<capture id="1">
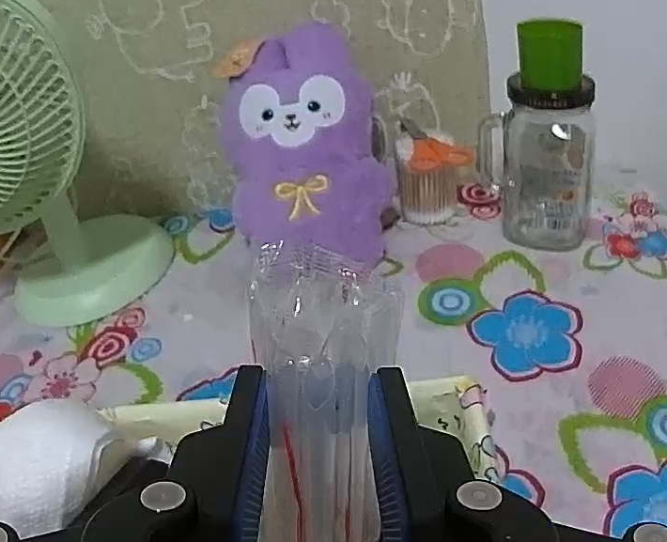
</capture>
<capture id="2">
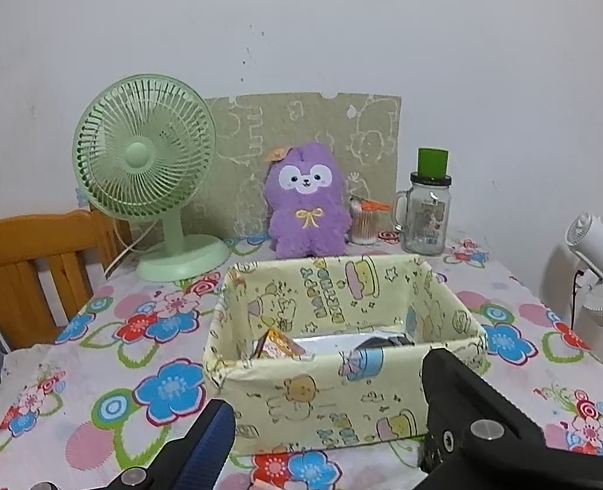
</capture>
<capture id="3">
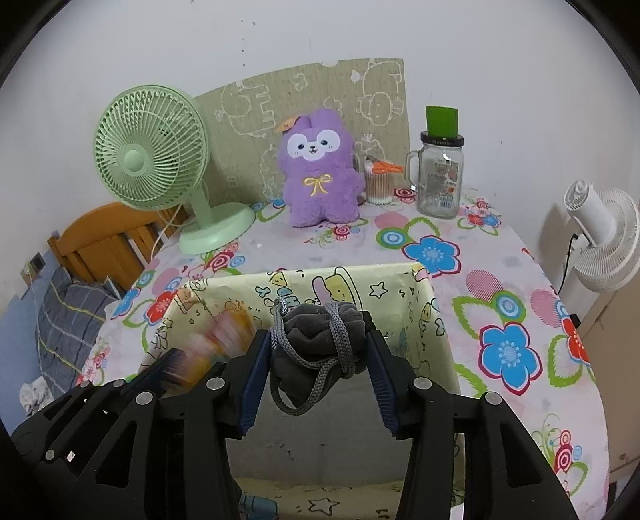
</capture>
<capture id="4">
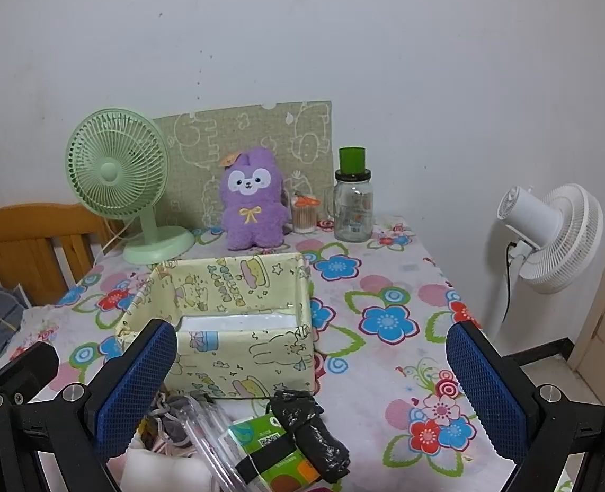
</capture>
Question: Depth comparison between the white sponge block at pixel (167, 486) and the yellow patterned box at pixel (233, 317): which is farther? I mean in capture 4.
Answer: The yellow patterned box

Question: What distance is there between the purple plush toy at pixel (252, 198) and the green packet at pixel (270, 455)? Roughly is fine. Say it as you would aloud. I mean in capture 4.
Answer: Five hundred six millimetres

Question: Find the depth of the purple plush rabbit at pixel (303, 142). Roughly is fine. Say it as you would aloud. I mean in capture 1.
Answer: Four hundred fifty-eight millimetres

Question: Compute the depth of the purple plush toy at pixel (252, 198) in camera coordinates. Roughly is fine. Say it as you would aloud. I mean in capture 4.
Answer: Six hundred forty-five millimetres

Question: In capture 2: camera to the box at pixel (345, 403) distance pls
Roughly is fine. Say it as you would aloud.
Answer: Two hundred eighteen millimetres

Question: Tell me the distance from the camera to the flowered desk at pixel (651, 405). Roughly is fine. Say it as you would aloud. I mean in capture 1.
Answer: Three hundred twenty millimetres

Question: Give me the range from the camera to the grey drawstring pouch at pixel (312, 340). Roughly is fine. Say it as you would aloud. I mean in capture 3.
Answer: One hundred fourteen millimetres

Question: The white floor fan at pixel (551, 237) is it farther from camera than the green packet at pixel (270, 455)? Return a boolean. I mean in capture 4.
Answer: True

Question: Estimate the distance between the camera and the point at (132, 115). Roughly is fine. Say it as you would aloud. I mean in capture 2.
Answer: Four hundred twenty-five millimetres

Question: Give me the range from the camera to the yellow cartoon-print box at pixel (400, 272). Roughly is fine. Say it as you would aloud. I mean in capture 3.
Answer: One hundred sixty-five millimetres

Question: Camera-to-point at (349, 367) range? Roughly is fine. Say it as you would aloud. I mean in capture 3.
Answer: One hundred twelve millimetres

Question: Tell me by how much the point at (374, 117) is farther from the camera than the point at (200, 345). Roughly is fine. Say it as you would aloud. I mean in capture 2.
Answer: Two hundred seventy-one millimetres

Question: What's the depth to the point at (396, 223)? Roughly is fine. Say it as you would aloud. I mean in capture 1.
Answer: Five hundred thirty-eight millimetres

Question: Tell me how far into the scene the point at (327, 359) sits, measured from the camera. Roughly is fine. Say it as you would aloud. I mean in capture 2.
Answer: Two hundred five millimetres

